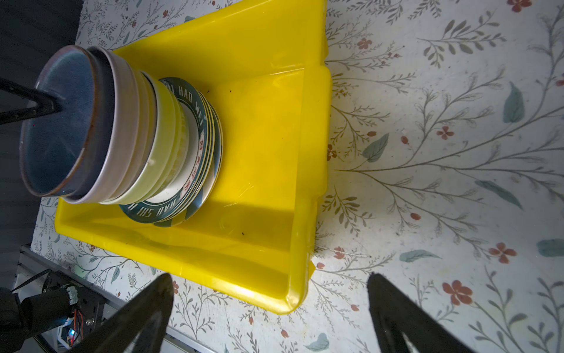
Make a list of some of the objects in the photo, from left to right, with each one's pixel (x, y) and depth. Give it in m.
blue ceramic bowl: [63, 152], 0.218 m
yellow bowl: [164, 141], 0.210 m
green rimmed plate: [188, 182], 0.256 m
yellow plastic bin: [260, 64], 0.253 m

